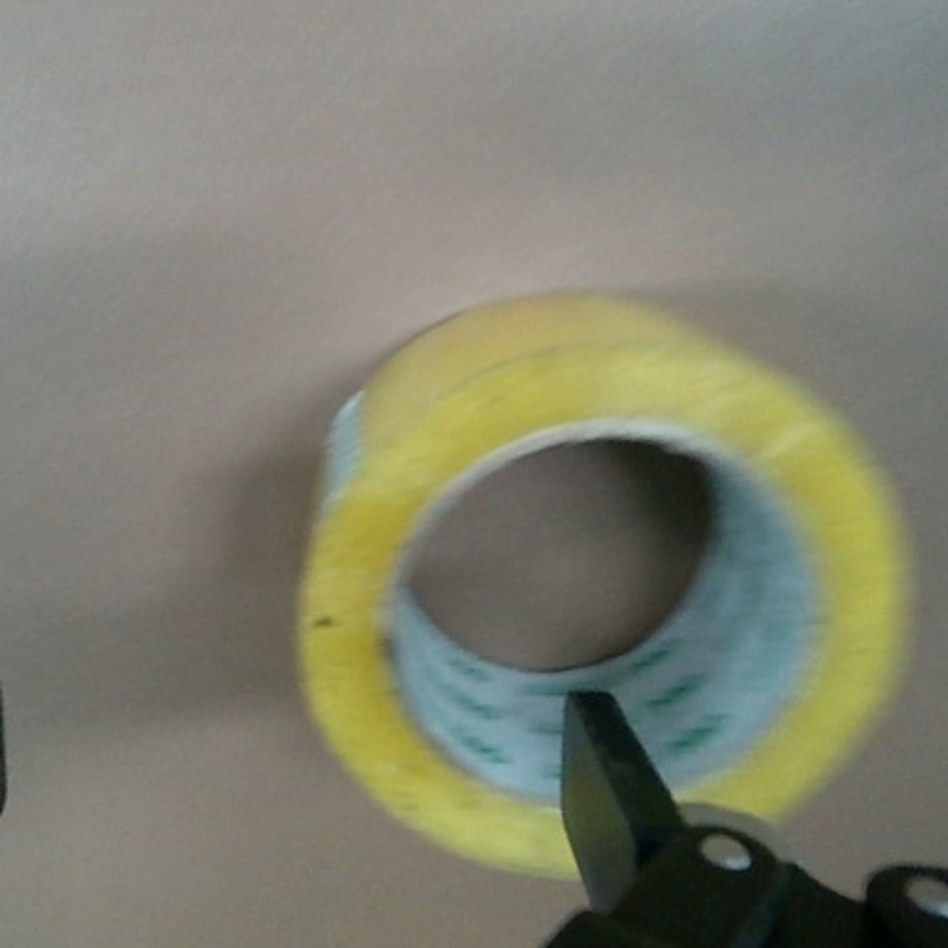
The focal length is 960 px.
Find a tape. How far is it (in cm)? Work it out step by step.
Pixel: (747, 696)
Opposite edges: (313, 539), (900, 646)
Span in the image = √((900 - 313)² + (646 - 539)²) = 597 px
Physical span ≈ 11.2 cm
Distance from the camera = focal length × physical span / span in the image = 960 × 11.2 / 597 = 18.0 cm
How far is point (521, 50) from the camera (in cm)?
19.4
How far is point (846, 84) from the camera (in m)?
0.19
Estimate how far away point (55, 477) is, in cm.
22.0
